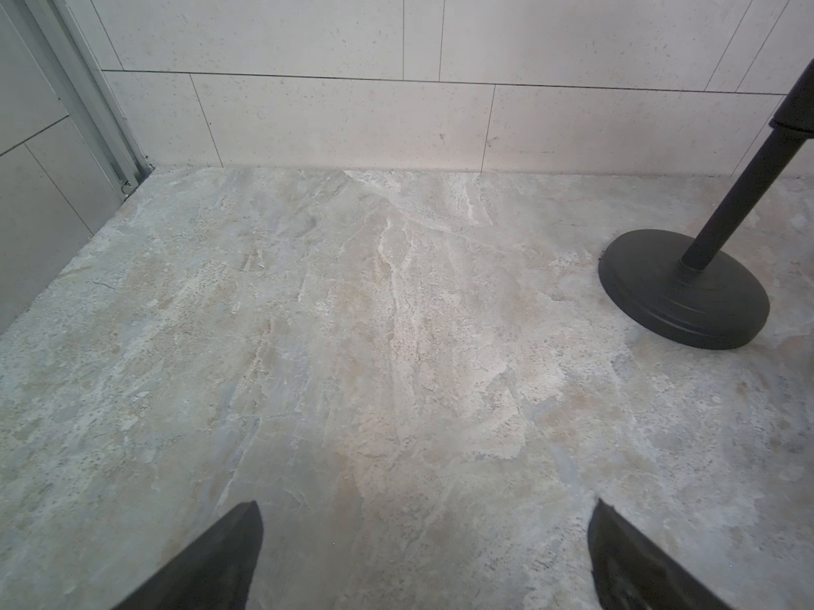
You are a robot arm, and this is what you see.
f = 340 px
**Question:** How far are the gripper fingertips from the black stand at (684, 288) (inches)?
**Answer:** 10.0

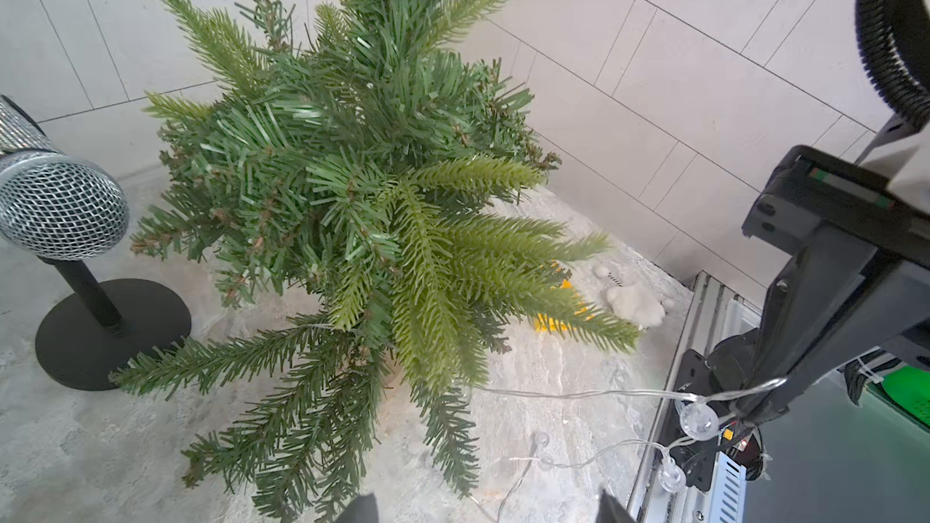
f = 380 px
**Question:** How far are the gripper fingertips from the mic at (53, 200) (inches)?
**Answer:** 9.7

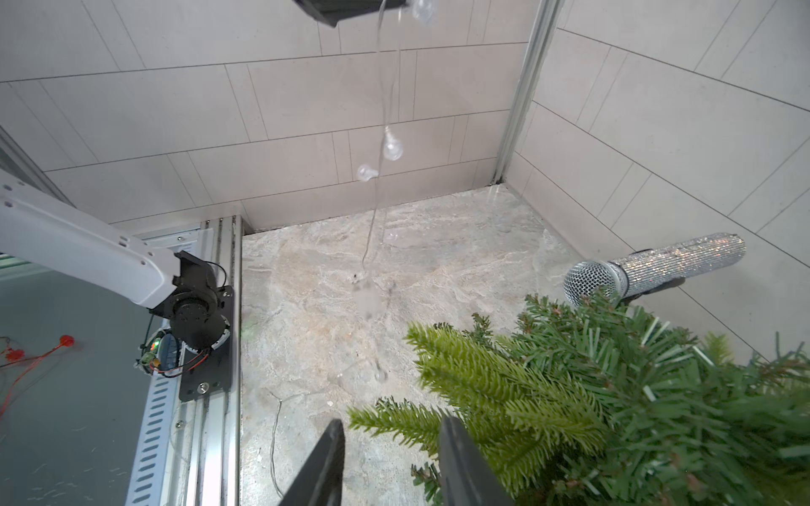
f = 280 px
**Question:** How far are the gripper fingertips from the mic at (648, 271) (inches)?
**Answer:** 12.7

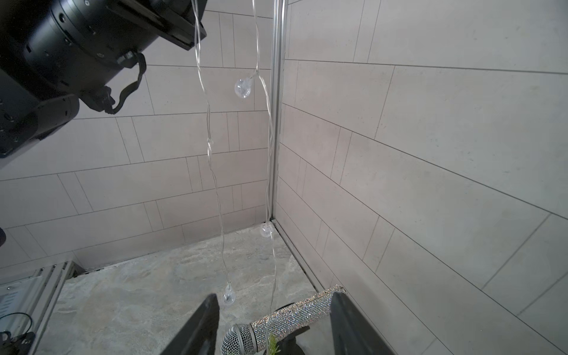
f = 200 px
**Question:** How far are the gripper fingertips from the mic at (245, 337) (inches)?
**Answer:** 9.9

